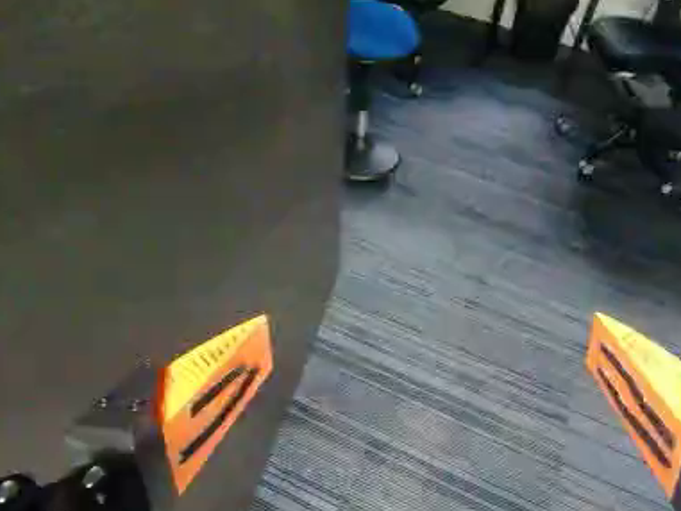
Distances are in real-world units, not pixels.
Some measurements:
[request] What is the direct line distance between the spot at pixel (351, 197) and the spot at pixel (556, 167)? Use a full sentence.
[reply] Measured point to point, the spot at pixel (351, 197) and the spot at pixel (556, 167) are 37.0 in apart.
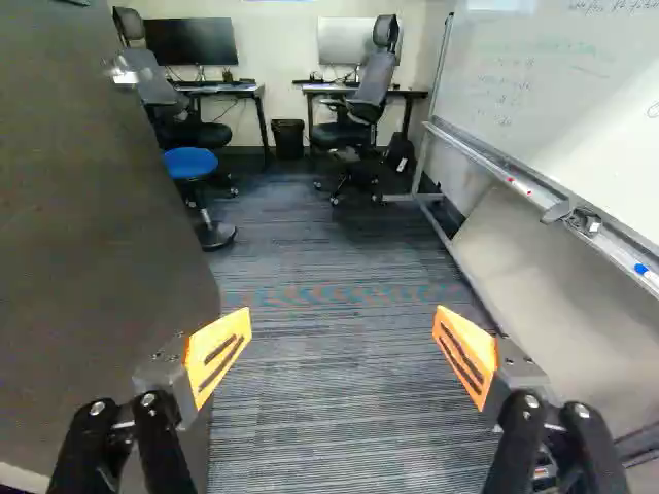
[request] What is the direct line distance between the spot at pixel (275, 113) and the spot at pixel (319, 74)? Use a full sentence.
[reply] Measured point to point, the spot at pixel (275, 113) and the spot at pixel (319, 74) are 25.4 in apart.
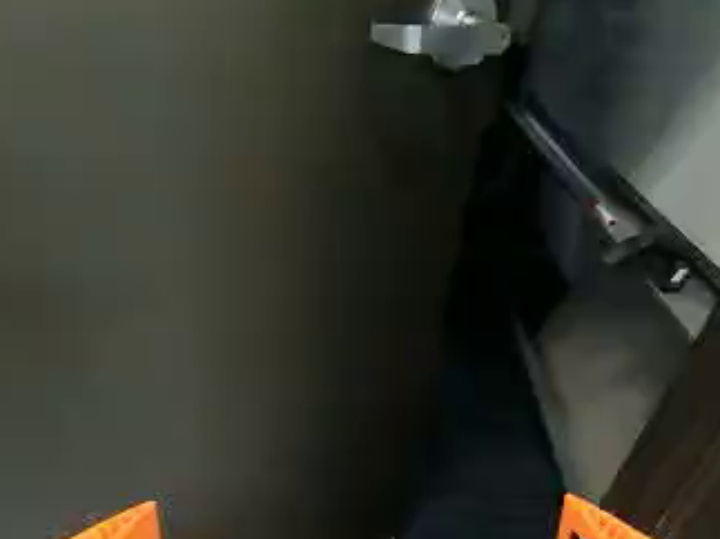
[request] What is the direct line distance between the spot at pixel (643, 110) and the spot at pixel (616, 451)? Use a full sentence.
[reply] Measured point to point, the spot at pixel (643, 110) and the spot at pixel (616, 451) are 28.9 in apart.
